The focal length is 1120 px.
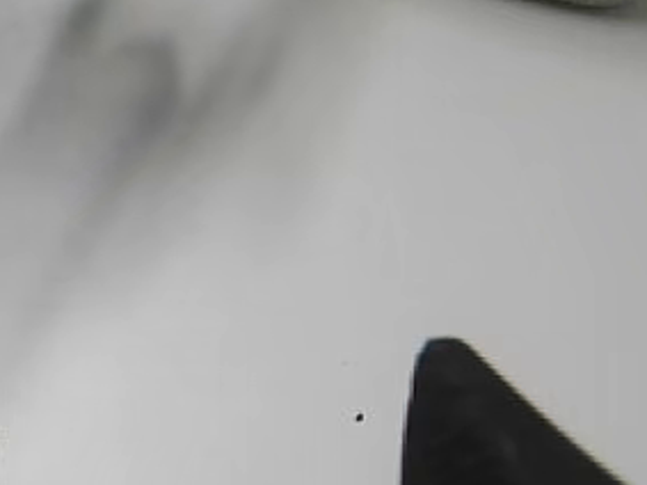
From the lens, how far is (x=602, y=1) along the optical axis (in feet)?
1.638

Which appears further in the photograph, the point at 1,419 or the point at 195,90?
the point at 195,90

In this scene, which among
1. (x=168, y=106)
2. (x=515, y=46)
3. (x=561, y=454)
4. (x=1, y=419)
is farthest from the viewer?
(x=515, y=46)

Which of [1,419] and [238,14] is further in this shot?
[238,14]

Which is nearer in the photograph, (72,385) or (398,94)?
(72,385)

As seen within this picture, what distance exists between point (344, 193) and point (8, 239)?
0.416 ft

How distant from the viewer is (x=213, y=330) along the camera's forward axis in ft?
1.266

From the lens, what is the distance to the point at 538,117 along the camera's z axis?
46.4 cm

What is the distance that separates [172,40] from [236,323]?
0.467 feet

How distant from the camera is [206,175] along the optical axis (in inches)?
16.78

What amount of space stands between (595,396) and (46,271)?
0.193 m

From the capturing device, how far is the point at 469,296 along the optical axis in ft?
1.337

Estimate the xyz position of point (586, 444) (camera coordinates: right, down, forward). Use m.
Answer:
(0.084, 0.065, 0.378)

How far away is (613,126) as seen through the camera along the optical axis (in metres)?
0.466

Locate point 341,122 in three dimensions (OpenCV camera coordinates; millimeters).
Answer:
(7, -48, 450)

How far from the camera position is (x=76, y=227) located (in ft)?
1.329

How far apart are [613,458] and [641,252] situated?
0.284 ft

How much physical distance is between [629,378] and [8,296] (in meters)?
0.215

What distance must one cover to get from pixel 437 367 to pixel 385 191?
32.0 cm

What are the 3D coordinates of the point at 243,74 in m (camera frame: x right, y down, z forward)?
(-0.033, -0.070, 0.461)

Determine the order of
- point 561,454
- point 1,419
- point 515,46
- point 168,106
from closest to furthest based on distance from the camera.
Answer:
point 561,454, point 1,419, point 168,106, point 515,46

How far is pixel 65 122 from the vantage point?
0.434 m

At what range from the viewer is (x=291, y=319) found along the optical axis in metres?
0.393
